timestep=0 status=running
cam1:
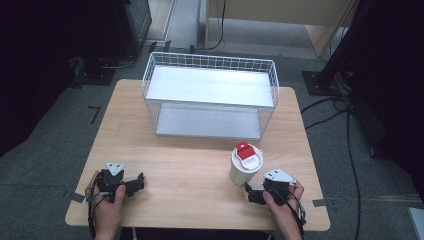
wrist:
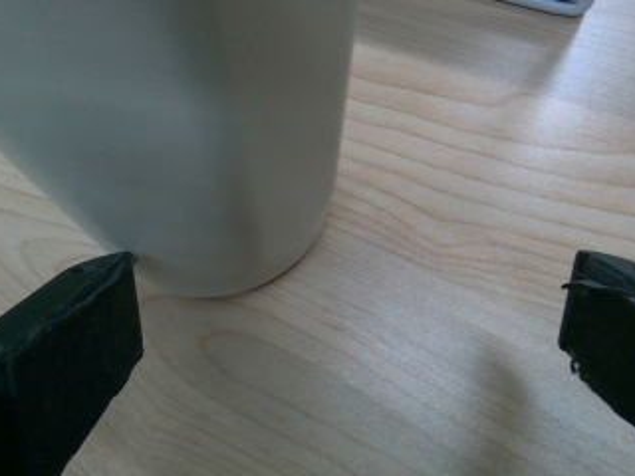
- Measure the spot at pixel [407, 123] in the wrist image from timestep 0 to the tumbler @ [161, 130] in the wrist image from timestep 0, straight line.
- I'd say 10.9 centimetres.
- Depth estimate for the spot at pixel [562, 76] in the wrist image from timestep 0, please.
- Estimated at 16.3 centimetres.
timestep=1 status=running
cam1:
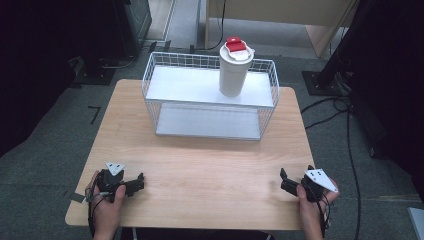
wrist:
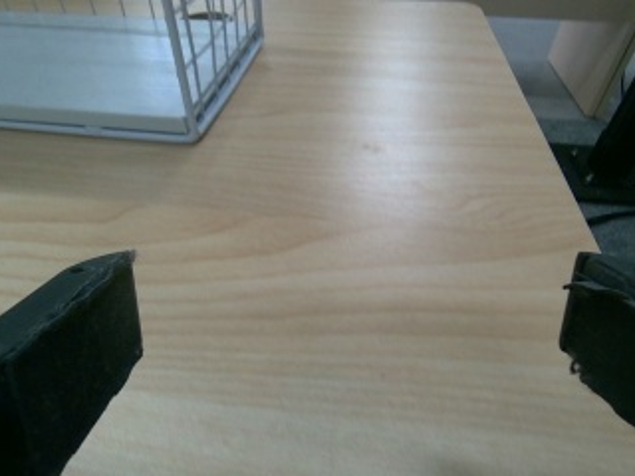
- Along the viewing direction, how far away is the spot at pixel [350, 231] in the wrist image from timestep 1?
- Maybe 18.3 centimetres.
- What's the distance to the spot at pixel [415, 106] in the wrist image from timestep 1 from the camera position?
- 26.4 centimetres.
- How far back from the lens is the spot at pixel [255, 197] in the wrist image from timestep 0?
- That's 8.3 centimetres.
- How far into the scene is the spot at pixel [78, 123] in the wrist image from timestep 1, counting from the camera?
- 23.1 centimetres from the camera.
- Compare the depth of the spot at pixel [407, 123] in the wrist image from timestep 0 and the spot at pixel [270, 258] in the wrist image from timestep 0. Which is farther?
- The spot at pixel [407, 123] in the wrist image from timestep 0 is further away.
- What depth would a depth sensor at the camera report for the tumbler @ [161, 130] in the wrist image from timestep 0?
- Estimated at 6.2 centimetres.
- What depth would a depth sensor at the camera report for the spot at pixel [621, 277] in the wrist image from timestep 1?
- About 7.6 centimetres.
